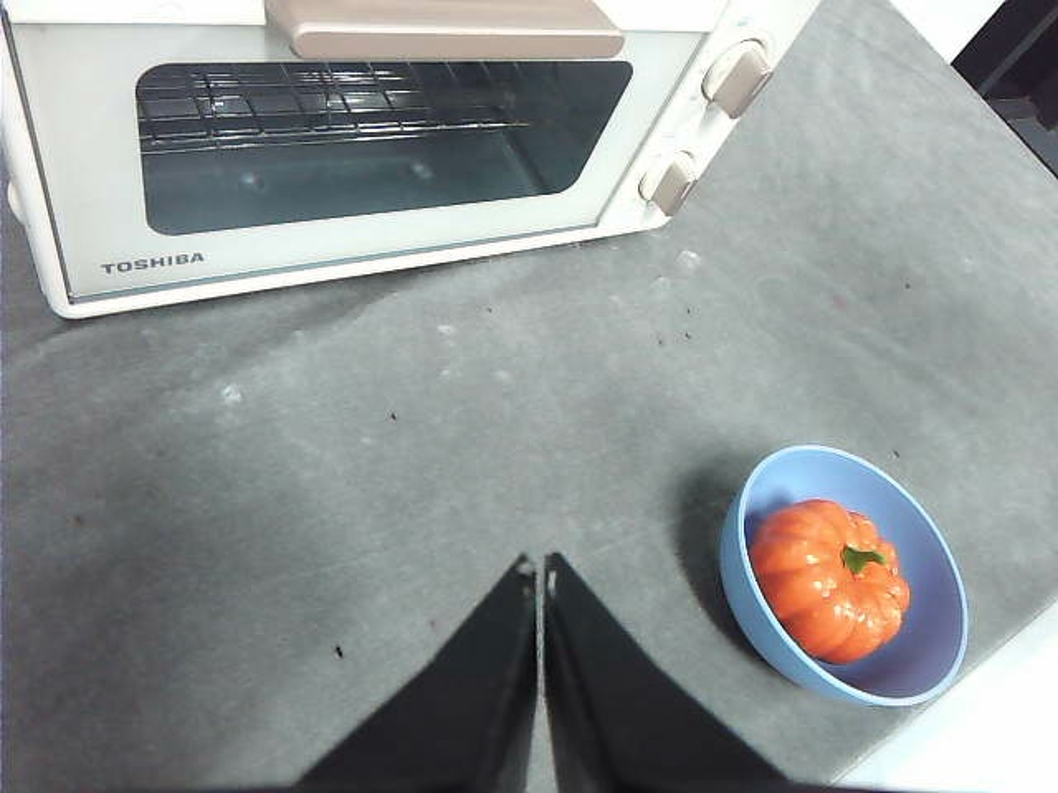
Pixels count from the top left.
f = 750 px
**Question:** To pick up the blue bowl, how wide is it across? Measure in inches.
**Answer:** 5.2 inches.

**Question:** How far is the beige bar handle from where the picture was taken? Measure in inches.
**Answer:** 9.4 inches.

